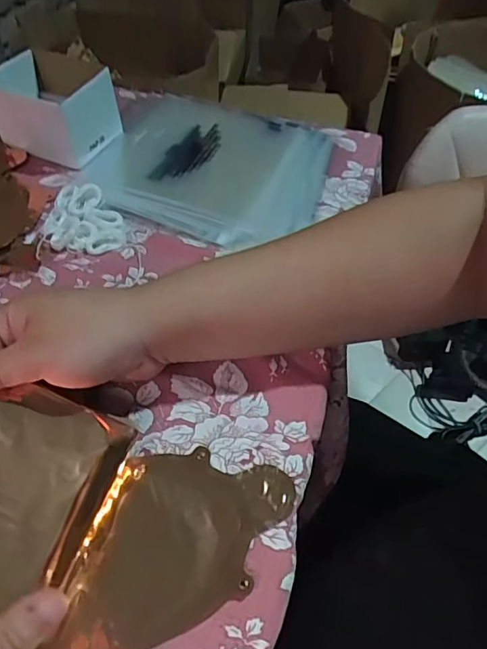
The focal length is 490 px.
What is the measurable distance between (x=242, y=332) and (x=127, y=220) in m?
0.235

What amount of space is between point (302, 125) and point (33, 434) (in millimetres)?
490

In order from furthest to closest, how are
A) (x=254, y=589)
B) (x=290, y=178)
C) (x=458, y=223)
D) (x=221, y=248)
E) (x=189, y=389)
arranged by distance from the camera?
(x=290, y=178) > (x=221, y=248) > (x=189, y=389) > (x=458, y=223) > (x=254, y=589)

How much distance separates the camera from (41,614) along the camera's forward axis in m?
0.242

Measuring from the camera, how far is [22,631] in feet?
0.771

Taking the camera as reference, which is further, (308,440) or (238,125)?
(238,125)

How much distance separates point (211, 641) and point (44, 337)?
0.209 metres

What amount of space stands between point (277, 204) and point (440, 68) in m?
1.115

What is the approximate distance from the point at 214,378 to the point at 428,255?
0.188 meters

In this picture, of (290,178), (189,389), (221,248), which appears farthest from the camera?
(290,178)

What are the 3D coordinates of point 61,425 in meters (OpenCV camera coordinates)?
(-0.122, 0.068, 0.331)

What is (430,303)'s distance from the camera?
1.148 ft

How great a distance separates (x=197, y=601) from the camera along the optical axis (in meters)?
0.304

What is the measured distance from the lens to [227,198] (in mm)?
516

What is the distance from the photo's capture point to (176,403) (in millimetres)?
386

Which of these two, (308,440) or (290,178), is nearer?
(308,440)

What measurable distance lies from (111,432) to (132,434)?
0.047 ft

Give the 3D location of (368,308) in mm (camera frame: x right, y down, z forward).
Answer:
(89, -11, 350)

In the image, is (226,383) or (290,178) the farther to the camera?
(290,178)

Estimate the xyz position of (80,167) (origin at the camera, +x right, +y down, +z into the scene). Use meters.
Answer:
(-0.188, -0.180, 0.566)

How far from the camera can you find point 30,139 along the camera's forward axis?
0.554 m

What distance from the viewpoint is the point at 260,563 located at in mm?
317

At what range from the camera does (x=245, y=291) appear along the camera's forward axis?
32.5cm
